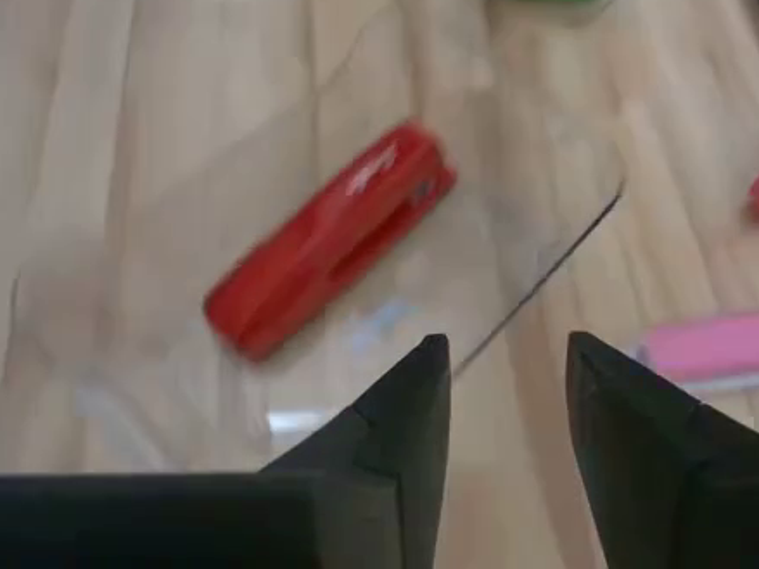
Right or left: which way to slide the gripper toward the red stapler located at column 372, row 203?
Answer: left
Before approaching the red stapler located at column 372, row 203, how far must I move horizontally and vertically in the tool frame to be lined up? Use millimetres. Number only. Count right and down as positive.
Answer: (-59, 25)
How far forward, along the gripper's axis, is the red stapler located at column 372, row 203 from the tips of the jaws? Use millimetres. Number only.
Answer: 213
